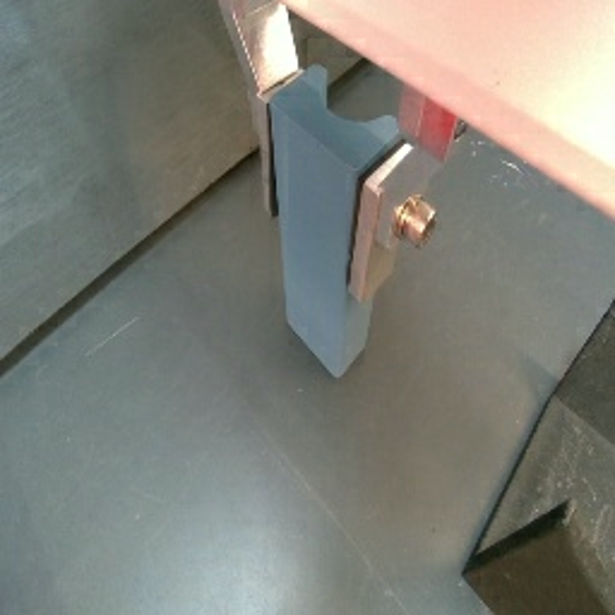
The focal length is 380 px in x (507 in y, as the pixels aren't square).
Q: Depth estimate for pixel [546, 22], please. (Unit: mm)
A: 62mm.
Q: Estimate how far from the lens pixel [229, 419] is. (Unit: mm)
A: 183mm.
Q: Depth check: which is nearer the camera, pixel [351, 582] or pixel [217, 330]?
A: Pixel [351, 582].
Q: Please report the distance between the lens and pixel [85, 452]. (Unit: mm)
A: 178mm.
Q: What's the distance to pixel [75, 291] from the camera position? (Unit: mm)
A: 208mm.
Q: Need depth of pixel [243, 174] from the camera. (Unit: mm)
A: 257mm.
Q: Length of the straight line joining pixel [546, 22] and pixel [85, 452]? (Unit: mm)
A: 204mm.
